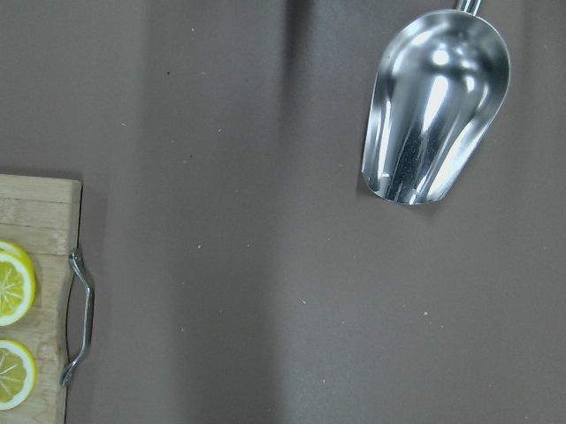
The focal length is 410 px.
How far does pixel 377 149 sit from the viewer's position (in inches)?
12.71

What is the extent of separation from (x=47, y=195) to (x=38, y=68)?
11.7 cm

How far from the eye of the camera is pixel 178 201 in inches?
13.85

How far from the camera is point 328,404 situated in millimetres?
341

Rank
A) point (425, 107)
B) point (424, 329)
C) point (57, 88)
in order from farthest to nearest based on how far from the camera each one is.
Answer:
point (57, 88)
point (424, 329)
point (425, 107)

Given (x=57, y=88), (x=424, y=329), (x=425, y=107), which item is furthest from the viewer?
(x=57, y=88)

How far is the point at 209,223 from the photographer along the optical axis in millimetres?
350

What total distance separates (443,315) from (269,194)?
0.176m

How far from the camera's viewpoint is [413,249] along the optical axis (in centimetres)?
33.9

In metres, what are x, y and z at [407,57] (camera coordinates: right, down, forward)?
(0.094, -0.117, 0.311)

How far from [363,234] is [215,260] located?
5.02 inches

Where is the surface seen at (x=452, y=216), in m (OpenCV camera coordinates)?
(0.139, 0.005, 0.338)

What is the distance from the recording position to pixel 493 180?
13.22 inches

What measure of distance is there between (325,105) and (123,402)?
0.308 metres

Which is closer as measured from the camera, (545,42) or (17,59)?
(545,42)

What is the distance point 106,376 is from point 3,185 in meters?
0.185

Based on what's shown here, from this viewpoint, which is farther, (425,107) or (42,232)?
(42,232)

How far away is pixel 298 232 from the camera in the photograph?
345mm

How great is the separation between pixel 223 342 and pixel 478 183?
0.825ft

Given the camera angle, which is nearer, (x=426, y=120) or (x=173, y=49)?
(x=426, y=120)

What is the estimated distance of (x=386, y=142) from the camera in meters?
0.321

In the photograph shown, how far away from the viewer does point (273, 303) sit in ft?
1.134

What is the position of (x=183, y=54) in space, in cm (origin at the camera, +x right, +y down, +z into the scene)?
(-8.7, -13.5, 35.3)
